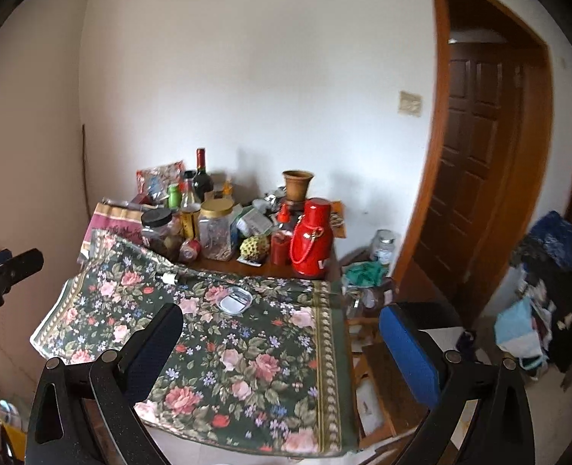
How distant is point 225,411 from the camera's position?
0.953 ft

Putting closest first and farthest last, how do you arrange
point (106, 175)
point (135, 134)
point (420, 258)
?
point (135, 134) < point (106, 175) < point (420, 258)

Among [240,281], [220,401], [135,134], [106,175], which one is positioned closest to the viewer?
[220,401]

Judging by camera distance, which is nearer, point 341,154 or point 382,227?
point 341,154

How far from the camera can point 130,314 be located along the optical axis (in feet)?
1.439

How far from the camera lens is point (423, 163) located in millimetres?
762

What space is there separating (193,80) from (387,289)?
106.4cm

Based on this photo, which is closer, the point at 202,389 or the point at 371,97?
the point at 202,389

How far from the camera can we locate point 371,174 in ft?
2.674

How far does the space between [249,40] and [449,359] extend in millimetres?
906

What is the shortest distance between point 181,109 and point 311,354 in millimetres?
887

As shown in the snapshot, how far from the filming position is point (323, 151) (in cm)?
79.1

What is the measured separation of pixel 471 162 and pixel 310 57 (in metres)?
1.326

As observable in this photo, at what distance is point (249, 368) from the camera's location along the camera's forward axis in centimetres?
37.1

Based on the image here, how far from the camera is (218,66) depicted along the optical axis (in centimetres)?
65.0

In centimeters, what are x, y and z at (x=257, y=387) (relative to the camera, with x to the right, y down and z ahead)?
(-4.7, 26.5, 33.8)

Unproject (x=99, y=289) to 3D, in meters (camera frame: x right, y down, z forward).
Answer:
(-0.514, 0.153, 0.481)

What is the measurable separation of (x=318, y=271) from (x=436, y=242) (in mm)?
1557

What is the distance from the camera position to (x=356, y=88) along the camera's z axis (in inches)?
26.06

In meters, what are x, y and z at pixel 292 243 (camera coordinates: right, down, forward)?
(0.016, 0.029, 0.603)

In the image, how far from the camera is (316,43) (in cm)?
59.4

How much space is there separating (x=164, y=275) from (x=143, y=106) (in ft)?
2.300

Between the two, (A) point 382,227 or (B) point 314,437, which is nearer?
(B) point 314,437
